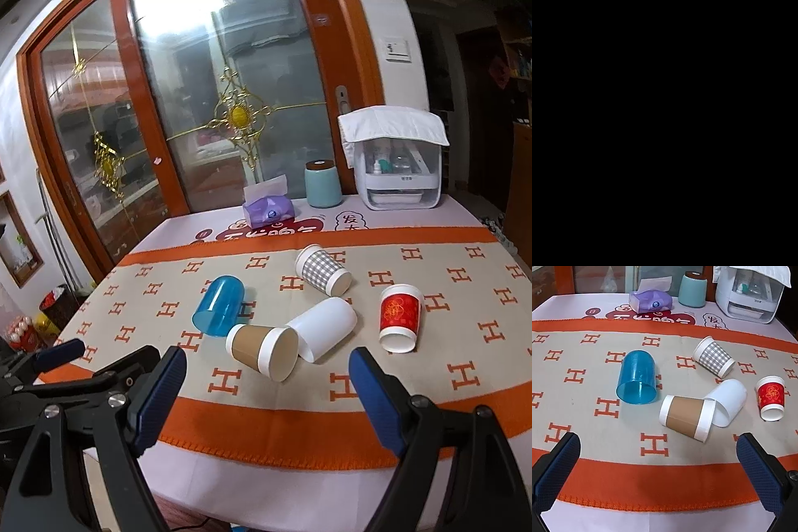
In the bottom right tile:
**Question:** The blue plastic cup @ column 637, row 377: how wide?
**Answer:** about 7.0 cm

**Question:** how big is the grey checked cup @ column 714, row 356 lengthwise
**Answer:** about 9.5 cm

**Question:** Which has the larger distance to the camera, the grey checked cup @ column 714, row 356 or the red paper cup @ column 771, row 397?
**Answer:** the grey checked cup

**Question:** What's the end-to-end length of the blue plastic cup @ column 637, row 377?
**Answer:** about 10.9 cm

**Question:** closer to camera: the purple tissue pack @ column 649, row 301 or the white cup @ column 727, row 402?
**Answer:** the white cup

